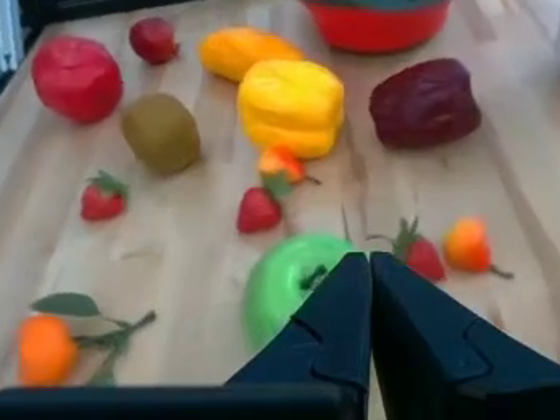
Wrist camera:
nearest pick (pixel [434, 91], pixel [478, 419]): Pixel [478, 419]
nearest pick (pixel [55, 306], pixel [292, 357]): Pixel [292, 357]
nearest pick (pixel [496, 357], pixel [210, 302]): Pixel [496, 357]
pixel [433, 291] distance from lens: 8.4 cm
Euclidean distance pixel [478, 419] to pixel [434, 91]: 35.3 cm
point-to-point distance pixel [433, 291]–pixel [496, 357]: 2.3 cm
